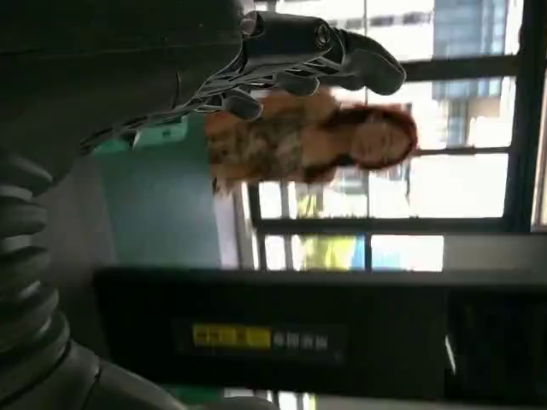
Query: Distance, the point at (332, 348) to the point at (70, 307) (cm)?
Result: roughly 28.3 centimeters
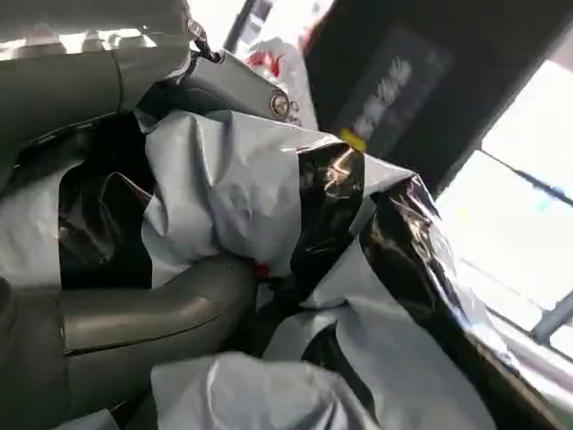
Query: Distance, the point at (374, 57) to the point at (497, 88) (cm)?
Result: roughly 8.6 centimeters
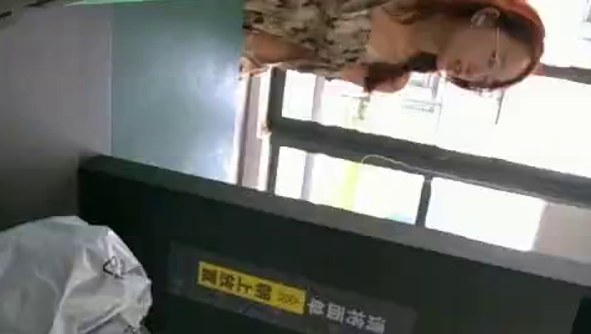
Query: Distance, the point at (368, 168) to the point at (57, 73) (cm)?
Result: roughly 207.0 centimeters
